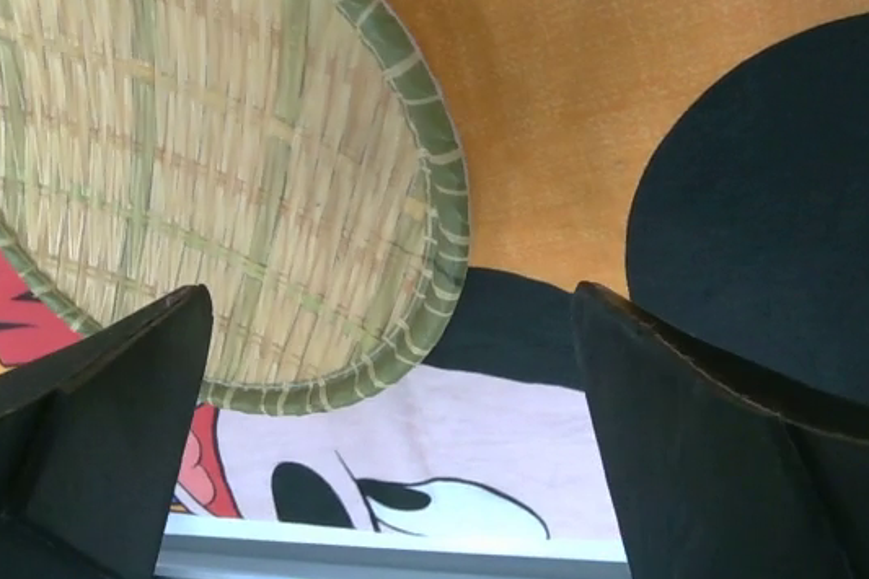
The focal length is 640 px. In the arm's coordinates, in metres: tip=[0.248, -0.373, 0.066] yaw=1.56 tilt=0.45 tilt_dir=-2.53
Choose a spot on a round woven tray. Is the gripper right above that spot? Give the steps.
Round woven tray: pixel (178, 100)
Where the gripper would land: (425, 225)
Gap right in the picture ≈ -0.077 m
Gap up in the picture ≈ 0.028 m
Picture right, in the arm's axes = (cos(yaw), sin(yaw)) = (cos(1.56), sin(1.56)) = (0.011, 1.000)
Picture up, in the arm's axes = (-sin(yaw), cos(yaw)) = (-1.000, 0.011)
Move = gap right · picture right + gap up · picture up = -0.077 · (0.011, 1.000) + 0.028 · (-1.000, 0.011) = (-0.029, -0.077) m
New position = tip + move = (0.248, -0.373) + (-0.029, -0.077) = (0.219, -0.450) m
Distance to move = √((-0.029)² + (-0.077)²) = 0.082 m
Lined up (within 0.02 m)? 0.082 ≥ 0.02, so no
